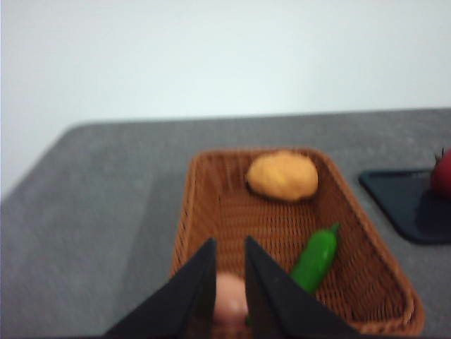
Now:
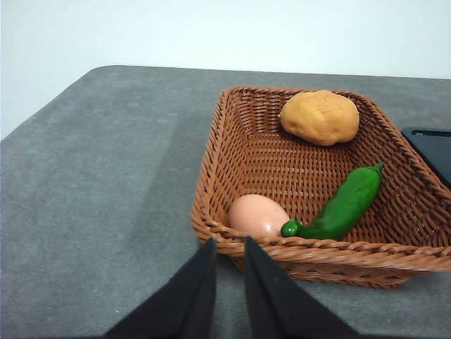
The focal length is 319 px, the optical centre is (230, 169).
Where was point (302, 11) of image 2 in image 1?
[263, 62]
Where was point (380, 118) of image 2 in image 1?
[335, 177]
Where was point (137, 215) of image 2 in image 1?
[117, 296]
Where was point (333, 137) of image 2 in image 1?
[296, 194]
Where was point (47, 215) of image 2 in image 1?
[31, 305]
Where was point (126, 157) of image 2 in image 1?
[104, 230]
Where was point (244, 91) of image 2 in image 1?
[212, 156]
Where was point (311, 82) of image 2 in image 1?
[278, 126]
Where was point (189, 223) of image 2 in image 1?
hidden
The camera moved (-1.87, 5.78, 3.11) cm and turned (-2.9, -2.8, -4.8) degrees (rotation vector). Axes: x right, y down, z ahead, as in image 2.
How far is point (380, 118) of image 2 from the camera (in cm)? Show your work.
Match in image 1: (335, 177)
Lens distortion: small
Without the rotation = (335, 177) rotated by (2.9, 2.8, 4.8) degrees = (352, 170)
Disparity in y = 170 - 118 = 52 px
Pixels from centre = 170 - 169 = 1 px
Depth = (focal length * move down - pixels from centre * move ahead) / disparity = (319 * 5.78 - 1 * 3.11) / 52 = (1843.82 - 3.11) / 52 = 1840.71 / 52 = 35.4 cm
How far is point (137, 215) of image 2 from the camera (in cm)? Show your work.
Match in image 1: (117, 296)
Lens distortion: small
Without the rotation = (117, 296) rotated by (2.9, 2.8, 4.8) degrees = (127, 267)
Disparity in y = 267 - 215 = 52 px
Pixels from centre = 267 - 169 = 98 px
Depth = (focal length * move down - pixels from centre * move ahead) / disparity = (319 * 5.78 - 98 * 3.11) / 52 = (1843.82 - 304.78) / 52 = 1539.04 / 52 = 29.6 cm
